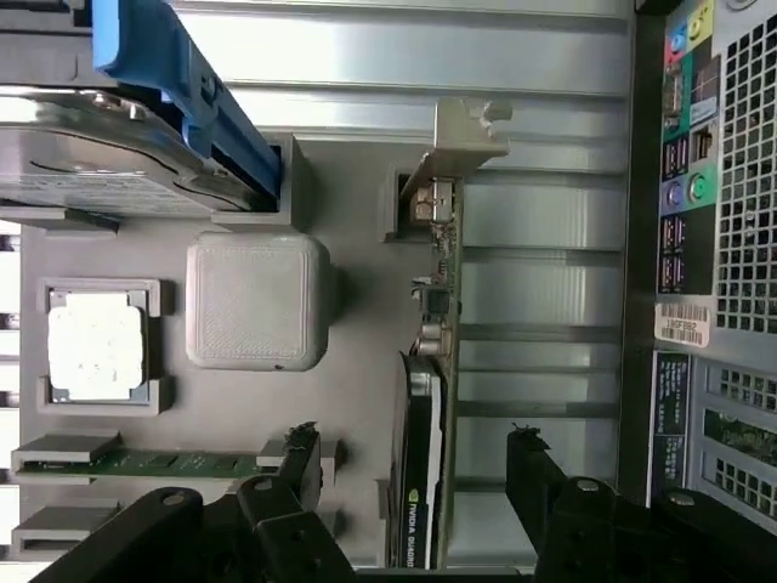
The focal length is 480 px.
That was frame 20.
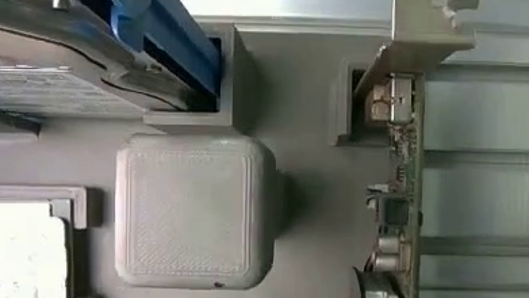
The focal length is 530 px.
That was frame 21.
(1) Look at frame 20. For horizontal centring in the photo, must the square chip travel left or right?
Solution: Right
